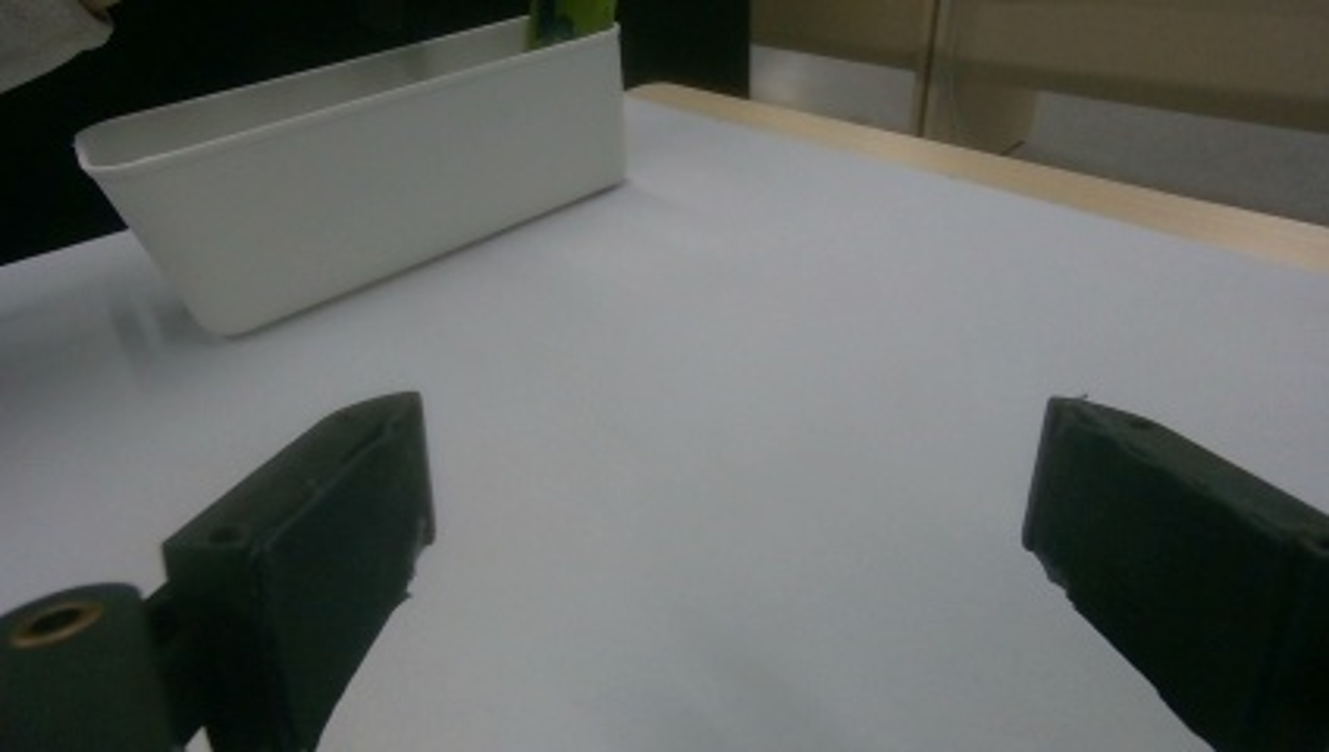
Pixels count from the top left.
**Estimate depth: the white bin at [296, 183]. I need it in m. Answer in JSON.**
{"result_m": 0.325}

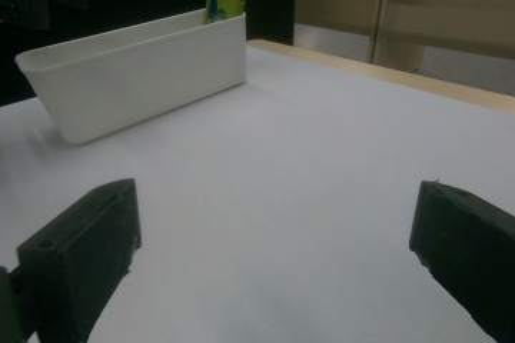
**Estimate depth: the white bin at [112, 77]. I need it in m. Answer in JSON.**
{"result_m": 0.347}

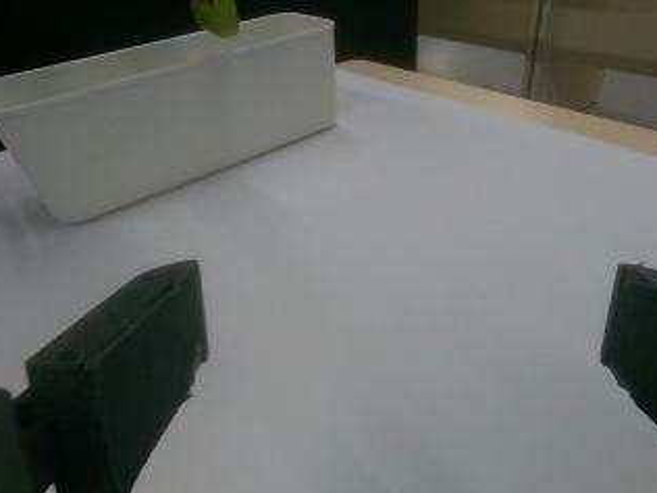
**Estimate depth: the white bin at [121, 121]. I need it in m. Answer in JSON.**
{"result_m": 0.327}

